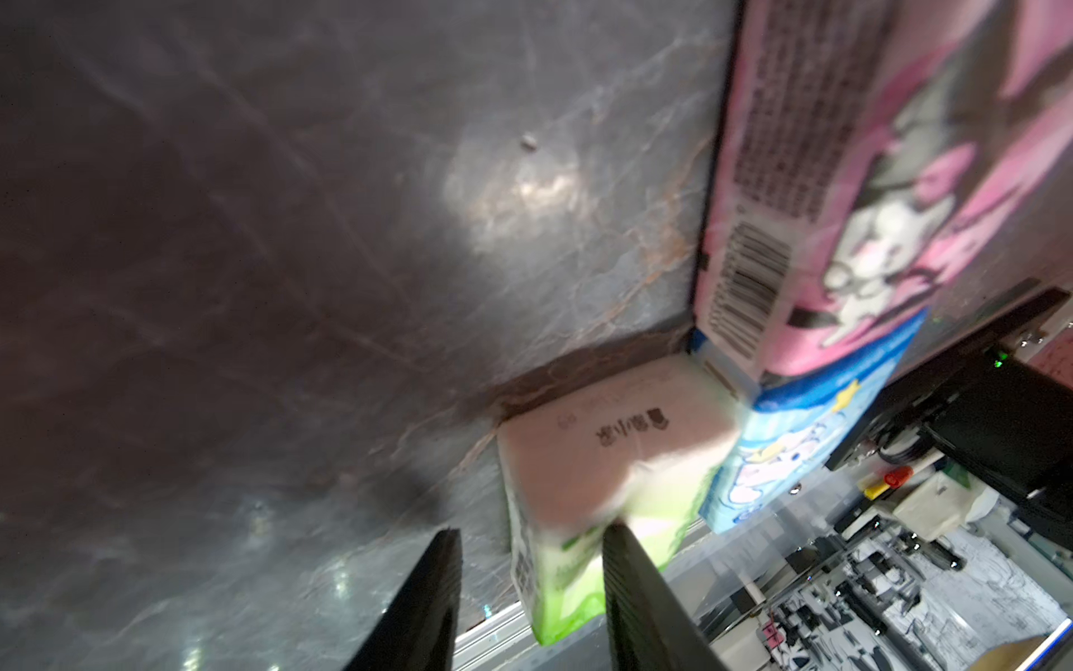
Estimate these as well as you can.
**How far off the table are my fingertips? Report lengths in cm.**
1.6

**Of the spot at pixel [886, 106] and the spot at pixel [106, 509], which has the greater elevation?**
spot at pixel [886, 106]

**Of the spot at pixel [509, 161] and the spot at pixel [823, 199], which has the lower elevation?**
spot at pixel [509, 161]

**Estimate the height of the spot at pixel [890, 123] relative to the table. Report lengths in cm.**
2.4

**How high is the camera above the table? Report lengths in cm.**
5.1

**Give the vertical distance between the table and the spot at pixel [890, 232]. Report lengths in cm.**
2.7

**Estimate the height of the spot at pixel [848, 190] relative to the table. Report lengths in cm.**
2.3

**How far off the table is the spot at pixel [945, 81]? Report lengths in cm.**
2.6

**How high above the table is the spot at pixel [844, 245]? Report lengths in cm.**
2.5

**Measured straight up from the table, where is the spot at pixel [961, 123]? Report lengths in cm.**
2.8

